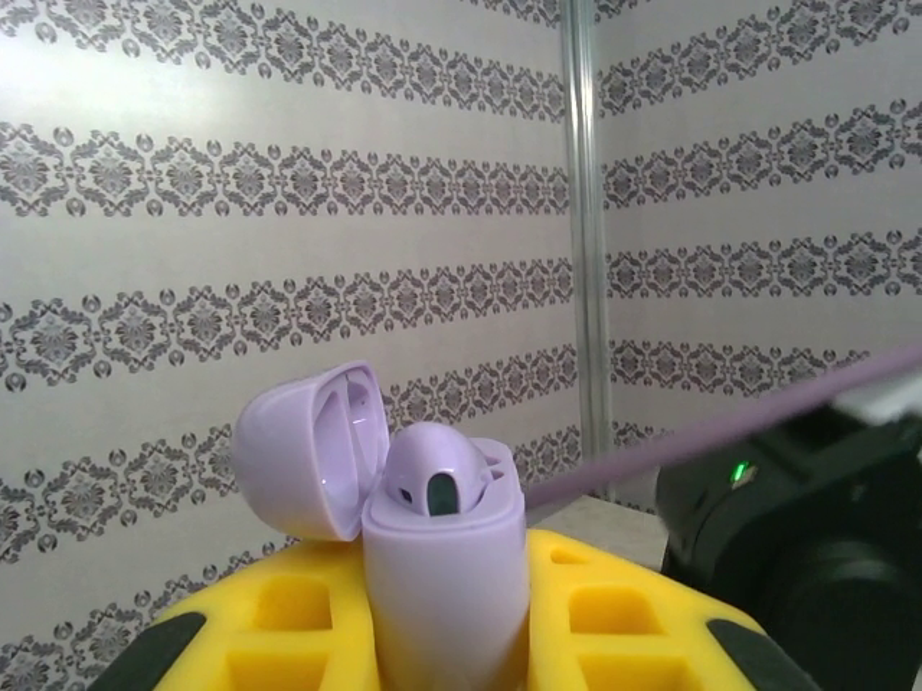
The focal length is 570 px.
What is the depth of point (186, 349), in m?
0.524
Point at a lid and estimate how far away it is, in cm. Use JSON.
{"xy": [311, 438], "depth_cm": 6.6}
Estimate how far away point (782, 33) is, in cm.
65.1
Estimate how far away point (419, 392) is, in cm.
70.7
